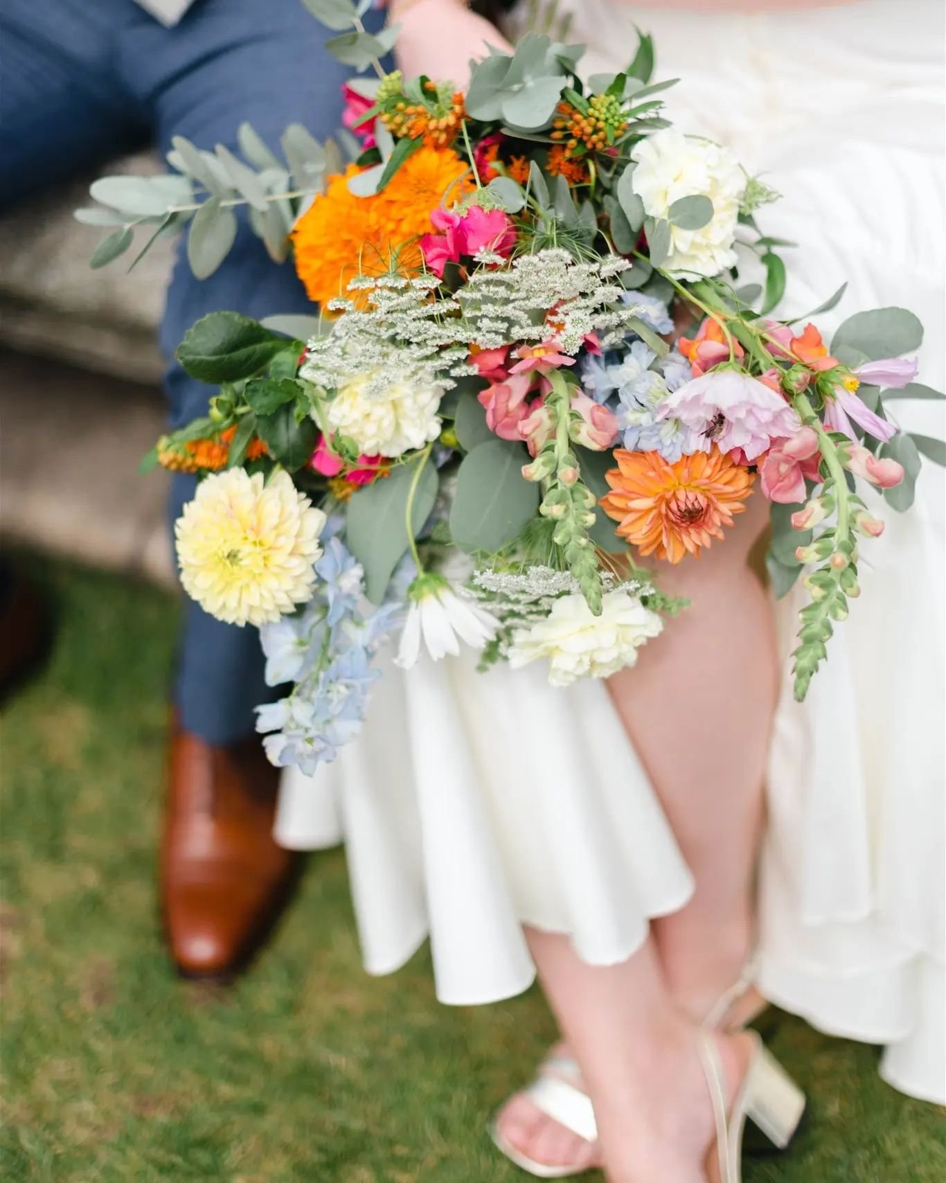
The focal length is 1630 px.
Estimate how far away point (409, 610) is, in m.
0.817
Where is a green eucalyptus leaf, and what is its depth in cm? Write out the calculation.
Location: (388, 522)
Edge pixels: (366, 594), (415, 460)
Span in pixels = √((415 − 366)² + (594 − 460)²) = 143 px
Real span ≈ 7.1 cm
Distance = focal length × real span ÷ span in pixels = 1630 × 7.1 ÷ 143 = 80.9 cm
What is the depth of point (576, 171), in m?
0.808
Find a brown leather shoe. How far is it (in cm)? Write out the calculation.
Location: (220, 855)
Edge pixels: (218, 977), (222, 748)
Span in pixels = √((222 − 218)² + (977 − 748)²) = 229 px
Real span ≈ 16.4 cm
Distance = focal length × real span ÷ span in pixels = 1630 × 16.4 ÷ 229 = 116.7 cm
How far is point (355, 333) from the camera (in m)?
0.759
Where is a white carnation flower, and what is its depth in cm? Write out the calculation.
Location: (586, 638)
Edge pixels: (509, 656), (661, 620)
Span in pixels = √((661 − 509)² + (656 − 620)²) = 156 px
Real span ≈ 7.7 cm
Distance = focal length × real span ÷ span in pixels = 1630 × 7.7 ÷ 156 = 80.5 cm
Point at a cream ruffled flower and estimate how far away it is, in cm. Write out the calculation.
Location: (248, 546)
Edge pixels: (246, 623), (250, 476)
Span in pixels = √((250 − 246)² + (623 − 476)²) = 147 px
Real span ≈ 7.2 cm
Distance = focal length × real span ÷ span in pixels = 1630 × 7.2 ÷ 147 = 79.8 cm
